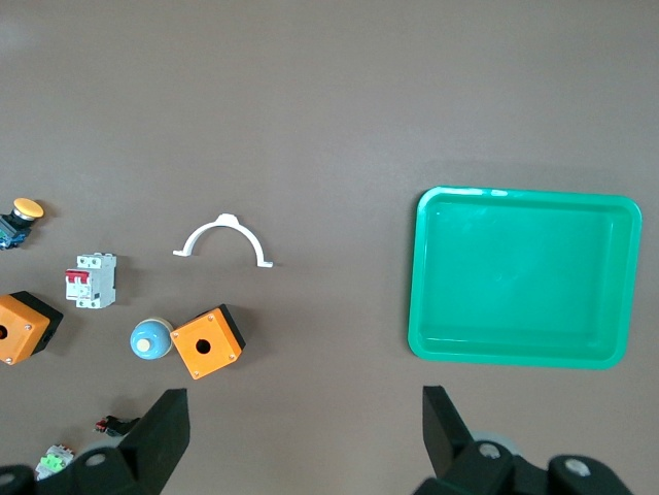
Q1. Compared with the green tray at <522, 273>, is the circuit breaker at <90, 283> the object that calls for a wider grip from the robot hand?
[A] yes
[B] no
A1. B

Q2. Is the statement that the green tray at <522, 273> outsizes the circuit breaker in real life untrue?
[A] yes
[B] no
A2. B

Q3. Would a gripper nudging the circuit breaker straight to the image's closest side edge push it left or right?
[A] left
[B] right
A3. A

